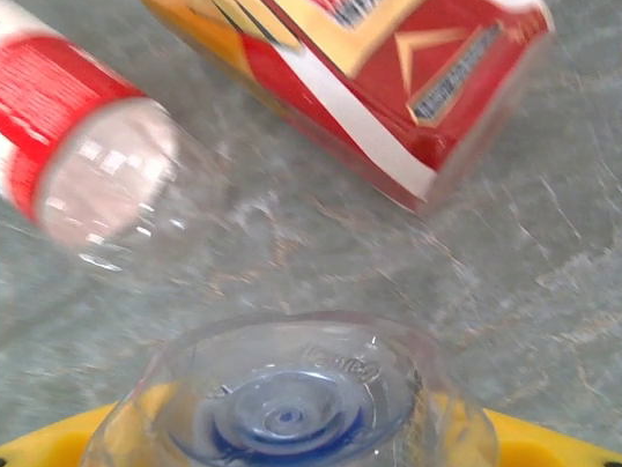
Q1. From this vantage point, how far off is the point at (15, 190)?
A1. ~0.155 metres

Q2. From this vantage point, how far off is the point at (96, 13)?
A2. ~0.226 metres

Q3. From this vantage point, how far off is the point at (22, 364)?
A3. ~0.204 metres

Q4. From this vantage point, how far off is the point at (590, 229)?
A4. ~0.168 metres

